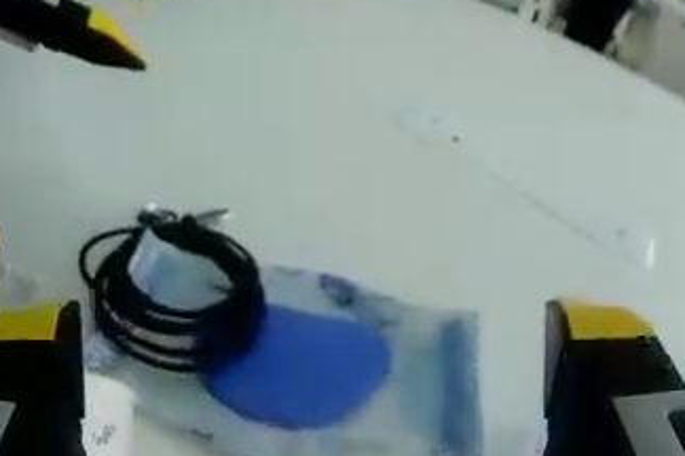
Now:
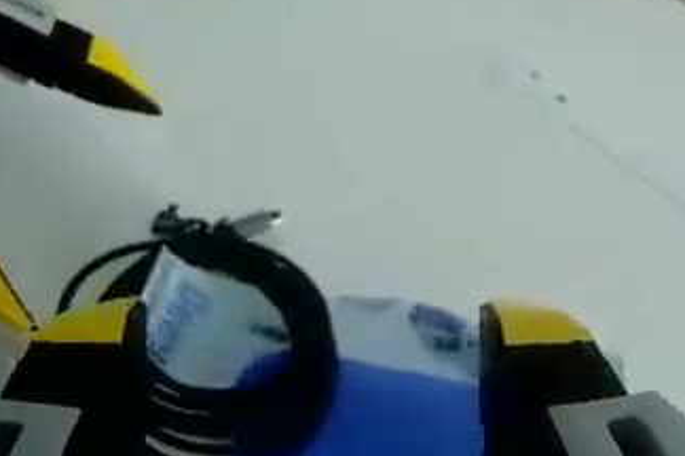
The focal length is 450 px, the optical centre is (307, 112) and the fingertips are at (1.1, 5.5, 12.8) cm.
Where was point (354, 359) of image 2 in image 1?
[277, 305]
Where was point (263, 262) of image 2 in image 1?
[216, 242]
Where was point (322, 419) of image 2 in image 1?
[254, 341]
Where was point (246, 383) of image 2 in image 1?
[203, 316]
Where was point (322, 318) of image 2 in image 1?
[255, 278]
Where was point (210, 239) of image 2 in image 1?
[179, 227]
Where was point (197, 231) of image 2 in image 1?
[170, 221]
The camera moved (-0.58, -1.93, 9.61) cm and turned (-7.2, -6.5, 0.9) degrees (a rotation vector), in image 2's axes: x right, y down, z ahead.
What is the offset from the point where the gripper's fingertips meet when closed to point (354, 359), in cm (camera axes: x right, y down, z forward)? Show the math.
Match in image 1: (277, 305)
Lens distortion: too large to triangulate
Depth ~ 16.1 cm
Right of the camera ~ 1.9 cm
Down from the camera ~ 10.0 cm
From the fingertips = (right, down, depth) - fingertips = (1.9, 10.0, 16.1) - (1.1, 5.5, 12.8) = (0.8, 4.5, 3.3) cm
Between the fingers? no
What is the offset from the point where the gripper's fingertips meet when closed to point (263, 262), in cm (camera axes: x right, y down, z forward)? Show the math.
Match in image 1: (216, 242)
Lens distortion: small
With the camera's turn undone = (216, 242) rotated by (7.2, 6.5, -0.9) degrees = (271, 182)
Disparity in y = 182 - 262 = -80 px
Pixels from centre = 182 - 112 = 70 px
Depth = (focal length * move down - pixels from centre * move ahead) / disparity = (450 * (-1.93) - 70 * 9.61) / (-80) = (-868.5 - 672.7) / (-80) = -1541.2 / (-80) = 19.3 cm
Right of the camera ~ -2.0 cm
Down from the camera ~ 6.7 cm
From the fingertips = (right, down, depth) - fingertips = (-2.0, 6.7, 19.3) - (1.1, 5.5, 12.8) = (-3.1, 1.2, 6.5) cm
Between the fingers? no
